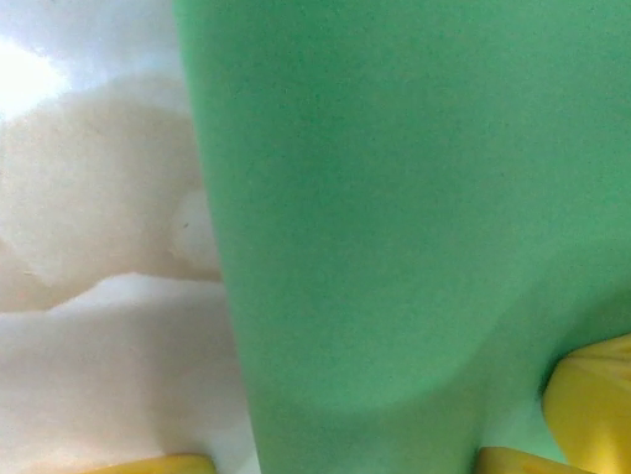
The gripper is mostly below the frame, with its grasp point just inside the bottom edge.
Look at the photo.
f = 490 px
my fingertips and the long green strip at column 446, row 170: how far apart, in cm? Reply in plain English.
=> Around 5.9 cm to the long green strip at column 446, row 170.
